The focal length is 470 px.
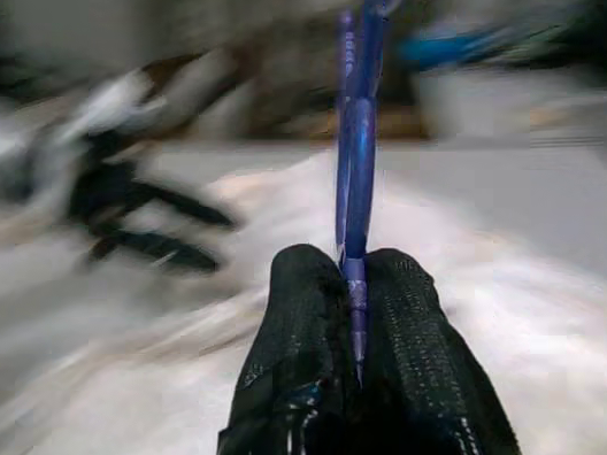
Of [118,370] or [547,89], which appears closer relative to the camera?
[118,370]

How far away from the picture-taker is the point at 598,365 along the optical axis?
0.23m

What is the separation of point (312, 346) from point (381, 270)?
1.02 inches

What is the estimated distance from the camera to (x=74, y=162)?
0.28m

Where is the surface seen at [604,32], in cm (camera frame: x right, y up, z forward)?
(66.4, 43.0, 101.6)

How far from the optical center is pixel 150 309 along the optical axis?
1.194 ft

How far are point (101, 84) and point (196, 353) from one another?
0.18 m

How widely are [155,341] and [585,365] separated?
0.26m

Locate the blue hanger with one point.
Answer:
[358,145]

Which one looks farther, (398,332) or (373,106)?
(373,106)

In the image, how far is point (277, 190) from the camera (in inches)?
16.90

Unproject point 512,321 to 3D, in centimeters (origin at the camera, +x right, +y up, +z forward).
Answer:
(11.7, -5.2, 26.0)

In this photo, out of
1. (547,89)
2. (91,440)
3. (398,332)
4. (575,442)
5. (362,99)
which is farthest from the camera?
(547,89)

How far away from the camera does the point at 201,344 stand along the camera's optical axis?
316mm

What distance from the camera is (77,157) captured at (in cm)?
27.9

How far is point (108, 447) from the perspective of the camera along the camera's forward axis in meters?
0.26

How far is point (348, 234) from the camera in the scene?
8.9cm

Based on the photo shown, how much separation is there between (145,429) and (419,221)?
240 mm
